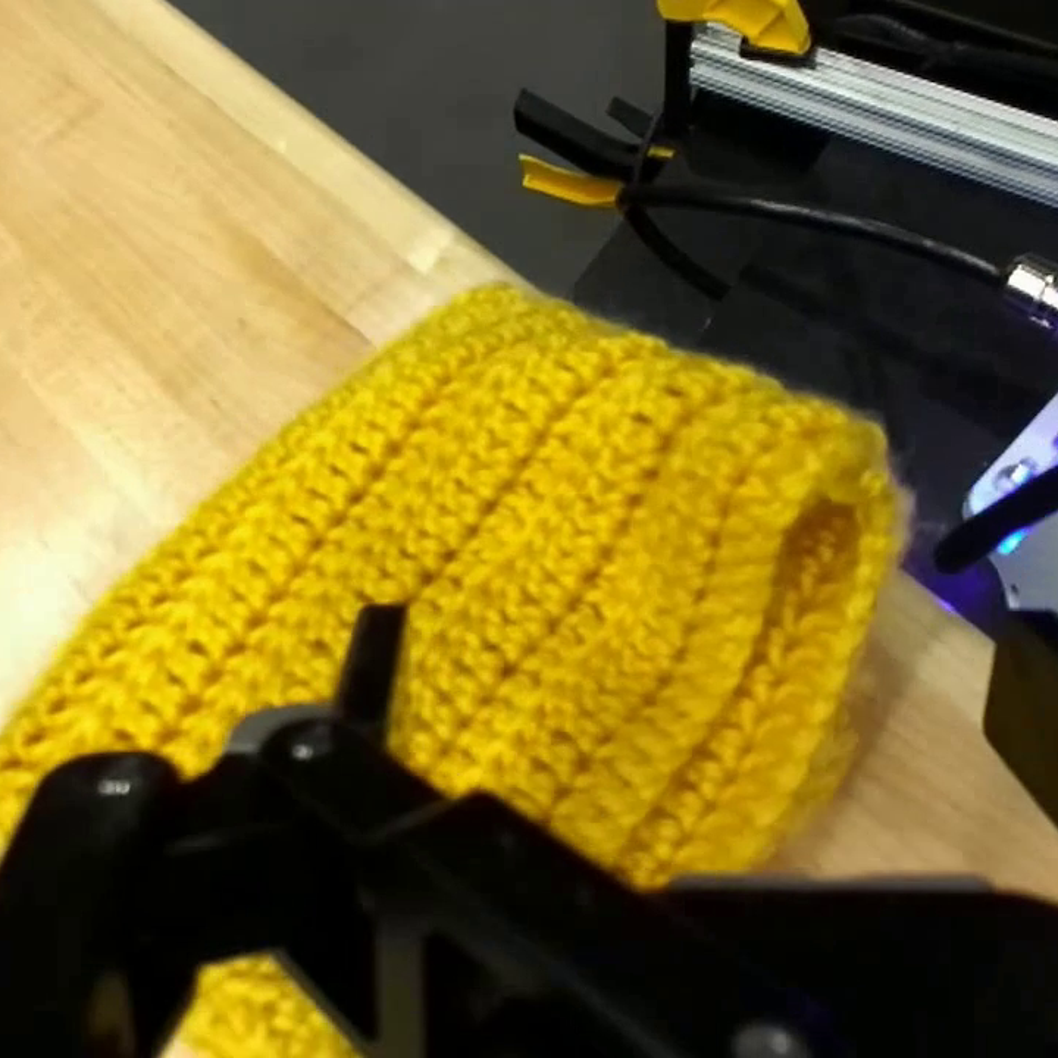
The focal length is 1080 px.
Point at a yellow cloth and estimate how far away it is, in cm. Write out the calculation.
Position in the image: (625, 512)
Edge pixels: (150, 556), (871, 607)
Size in pixels = sqrt((871 - 150)^2 + (607 - 556)^2) = 723 px
True size ≈ 15.2 cm
Depth = focal length * true size / size in pixels = 1080 * 15.2 / 723 = 22.7 cm
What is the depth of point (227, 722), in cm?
21.3
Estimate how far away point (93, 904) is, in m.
0.090
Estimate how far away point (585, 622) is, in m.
0.211
